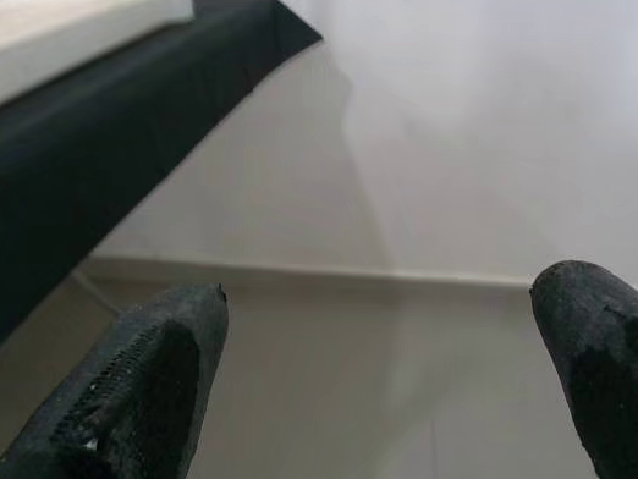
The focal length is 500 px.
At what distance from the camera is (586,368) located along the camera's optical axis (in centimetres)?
7.9

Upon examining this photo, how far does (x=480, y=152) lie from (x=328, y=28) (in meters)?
0.355

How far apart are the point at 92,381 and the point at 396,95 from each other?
869 mm

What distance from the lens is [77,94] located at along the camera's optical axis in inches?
18.59

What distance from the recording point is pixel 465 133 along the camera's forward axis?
897 millimetres

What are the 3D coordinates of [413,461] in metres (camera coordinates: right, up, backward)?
(0.170, -0.396, -0.876)

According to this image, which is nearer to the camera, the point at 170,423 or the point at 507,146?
the point at 170,423

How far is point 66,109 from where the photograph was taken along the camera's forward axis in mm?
451

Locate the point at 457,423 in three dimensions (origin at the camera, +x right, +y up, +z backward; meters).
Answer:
(0.262, -0.347, -0.922)

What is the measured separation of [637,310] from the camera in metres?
0.073

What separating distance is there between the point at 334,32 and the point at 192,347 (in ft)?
2.720

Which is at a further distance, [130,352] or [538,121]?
[538,121]

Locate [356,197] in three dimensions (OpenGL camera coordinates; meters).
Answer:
(0.076, 0.085, -1.002)

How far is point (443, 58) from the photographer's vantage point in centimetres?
82.7

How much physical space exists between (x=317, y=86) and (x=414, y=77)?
0.172m

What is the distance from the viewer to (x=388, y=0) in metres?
0.789

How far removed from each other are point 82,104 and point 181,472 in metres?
0.464

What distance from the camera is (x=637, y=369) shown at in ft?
0.218

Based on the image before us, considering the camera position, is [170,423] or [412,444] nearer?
[170,423]

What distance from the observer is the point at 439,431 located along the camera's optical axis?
912 mm
